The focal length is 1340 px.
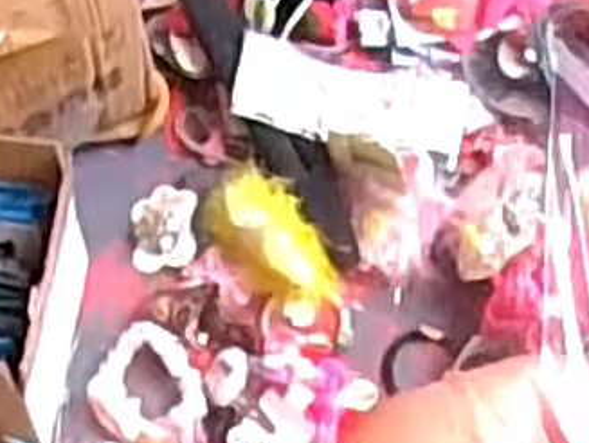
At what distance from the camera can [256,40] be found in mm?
888

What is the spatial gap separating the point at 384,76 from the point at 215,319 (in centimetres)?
20.0

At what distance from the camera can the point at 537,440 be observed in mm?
262

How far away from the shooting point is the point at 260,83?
869 millimetres

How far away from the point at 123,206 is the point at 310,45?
0.17 metres

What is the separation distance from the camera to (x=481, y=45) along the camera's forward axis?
0.89 metres

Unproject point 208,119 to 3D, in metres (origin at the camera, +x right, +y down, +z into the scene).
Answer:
(-0.058, -0.069, 0.901)

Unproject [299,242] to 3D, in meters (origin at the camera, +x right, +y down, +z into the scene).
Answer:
(0.003, 0.013, 0.818)

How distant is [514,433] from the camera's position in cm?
25.9

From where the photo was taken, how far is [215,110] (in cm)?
90.1

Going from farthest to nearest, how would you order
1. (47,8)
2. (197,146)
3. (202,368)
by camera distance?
1. (197,146)
2. (202,368)
3. (47,8)

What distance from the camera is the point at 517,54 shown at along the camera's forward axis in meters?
0.89

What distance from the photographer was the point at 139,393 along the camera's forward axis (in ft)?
2.62

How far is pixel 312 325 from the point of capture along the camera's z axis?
0.82m

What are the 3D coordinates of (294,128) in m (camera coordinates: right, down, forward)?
(0.000, -0.059, 0.856)

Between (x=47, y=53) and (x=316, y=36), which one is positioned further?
(x=316, y=36)

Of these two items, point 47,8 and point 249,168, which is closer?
point 47,8

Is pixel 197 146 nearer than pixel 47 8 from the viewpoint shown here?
No

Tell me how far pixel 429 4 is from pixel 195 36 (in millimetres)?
158

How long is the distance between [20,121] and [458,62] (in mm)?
290

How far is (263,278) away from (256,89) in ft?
0.42

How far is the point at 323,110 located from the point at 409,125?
0.187ft

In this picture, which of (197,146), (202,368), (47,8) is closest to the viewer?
(47,8)
